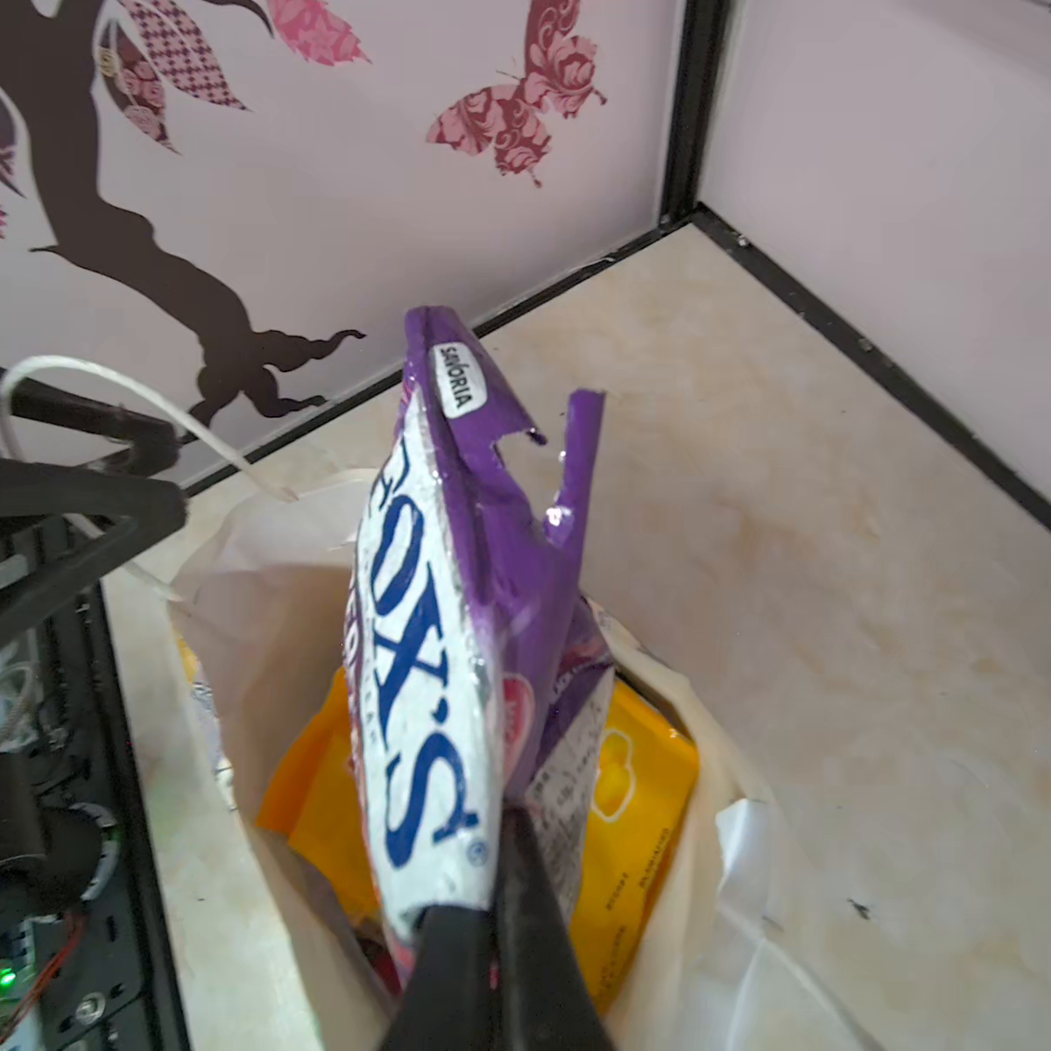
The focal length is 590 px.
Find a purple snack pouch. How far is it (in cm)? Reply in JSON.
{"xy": [477, 659], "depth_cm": 8.0}
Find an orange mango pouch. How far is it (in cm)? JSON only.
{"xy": [647, 757], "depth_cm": 26.3}
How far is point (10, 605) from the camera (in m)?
0.177
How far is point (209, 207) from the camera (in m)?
0.473
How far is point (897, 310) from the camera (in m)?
0.532
